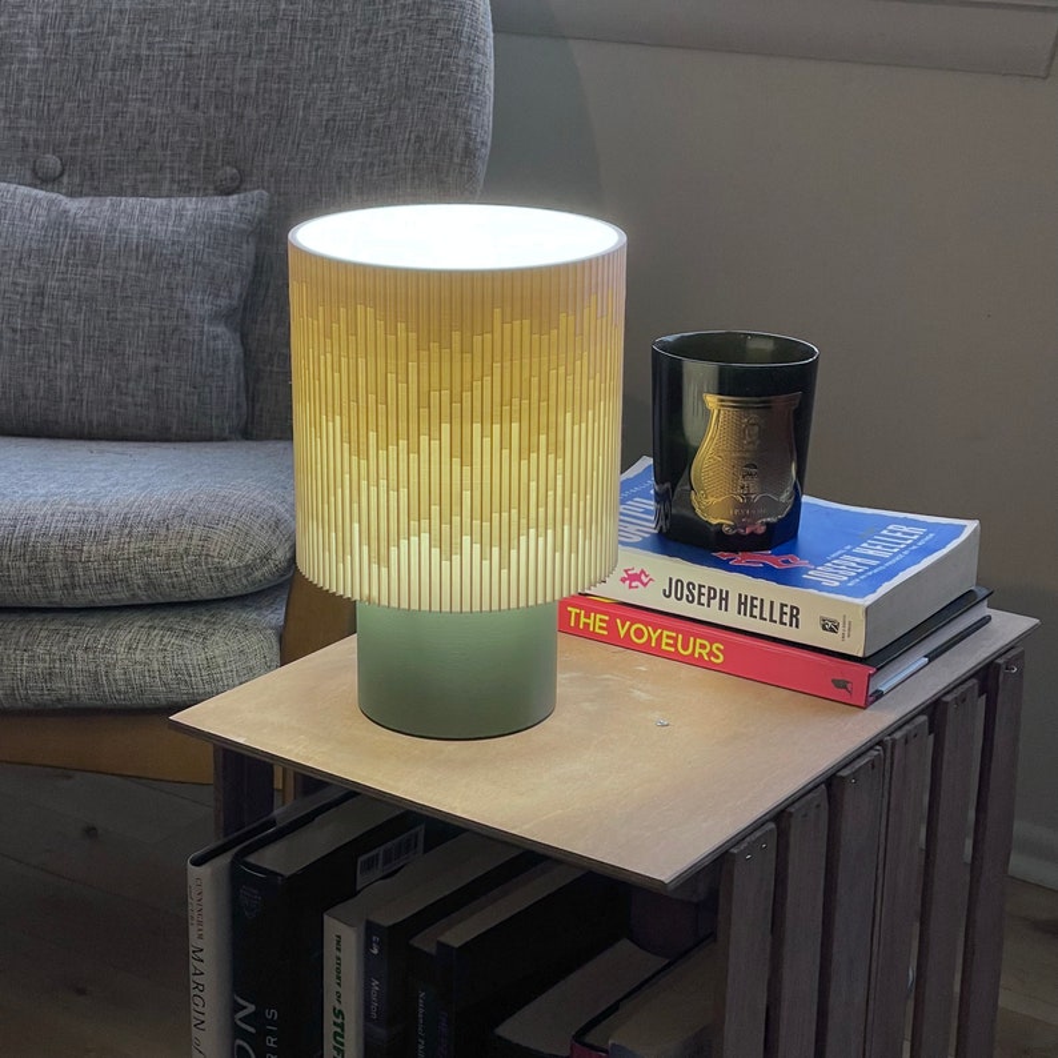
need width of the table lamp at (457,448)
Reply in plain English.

It's about 6.1 inches across.

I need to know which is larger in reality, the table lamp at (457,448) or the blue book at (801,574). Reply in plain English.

That's the table lamp.

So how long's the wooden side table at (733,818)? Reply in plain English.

Probably 17.1 inches.

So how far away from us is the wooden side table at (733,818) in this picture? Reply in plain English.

It's 45.0 inches away.

